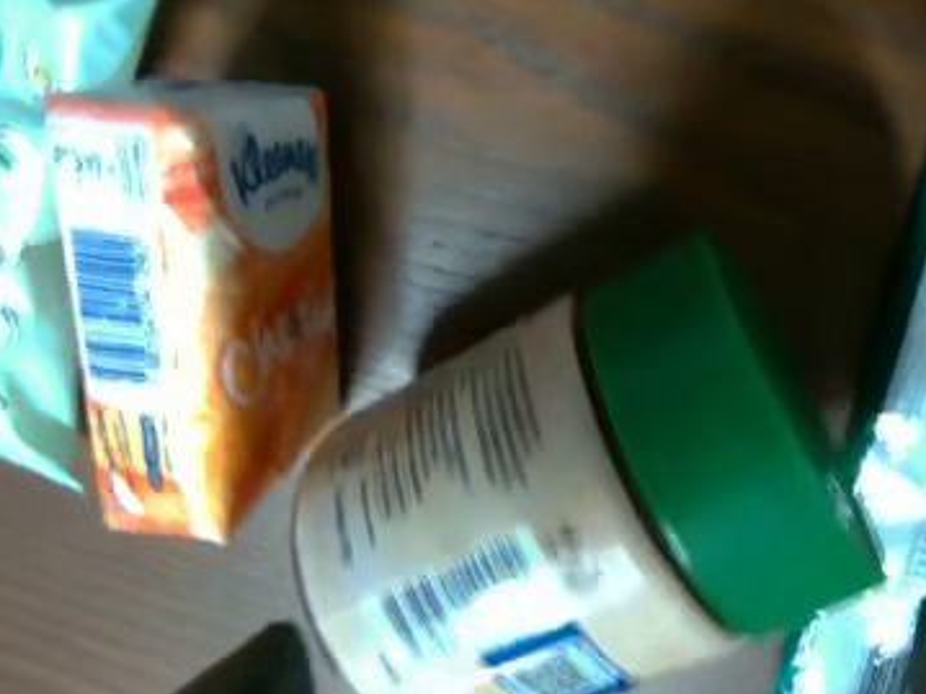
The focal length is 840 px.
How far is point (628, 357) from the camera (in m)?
0.116
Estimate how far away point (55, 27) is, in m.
0.139
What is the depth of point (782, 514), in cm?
11.3
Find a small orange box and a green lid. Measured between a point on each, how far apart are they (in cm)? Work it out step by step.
Small orange box: at (189, 158), depth ≈ 11.9 cm
Green lid: at (720, 439), depth ≈ 11.2 cm
Offset across the image ≈ 8.5 cm
Depth offset = 11.9 - 11.2 = 0.7 cm
Straight-line distance = √(offset across the image² + depth offset²) = √(8.5² + 0.7²) = 8.5 cm
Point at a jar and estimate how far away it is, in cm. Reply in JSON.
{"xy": [579, 517], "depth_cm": 11.5}
